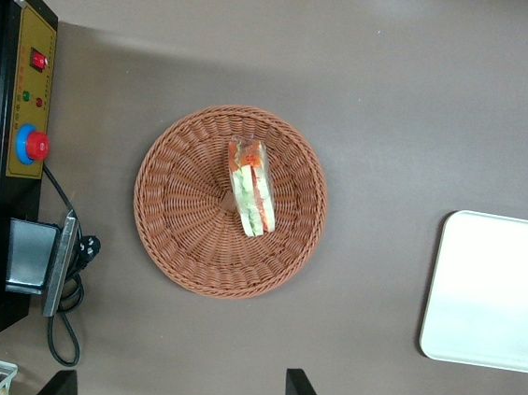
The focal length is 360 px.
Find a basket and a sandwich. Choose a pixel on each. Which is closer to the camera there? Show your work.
Basket: at (183, 206), depth ≈ 57.9 cm
Sandwich: at (250, 187), depth ≈ 48.4 cm
Comparison: 48.4 < 57.9
Closer: sandwich
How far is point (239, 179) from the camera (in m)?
0.475
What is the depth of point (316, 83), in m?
0.582
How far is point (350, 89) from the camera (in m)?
0.585
